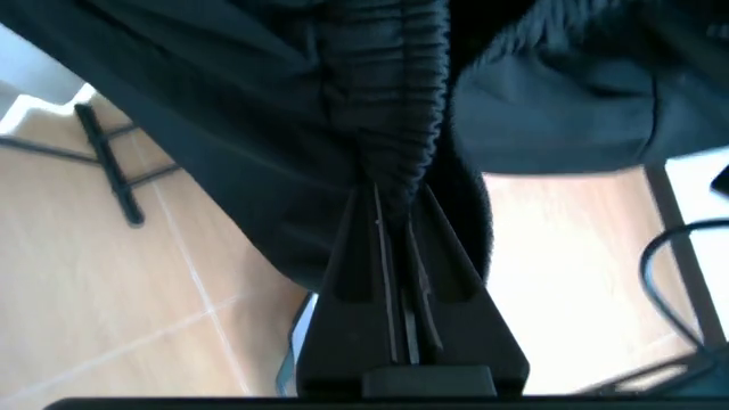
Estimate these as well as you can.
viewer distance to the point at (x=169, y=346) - 115 cm
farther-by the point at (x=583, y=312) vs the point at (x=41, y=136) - 24 cm
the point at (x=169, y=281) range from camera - 117 cm
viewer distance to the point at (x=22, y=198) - 113 cm
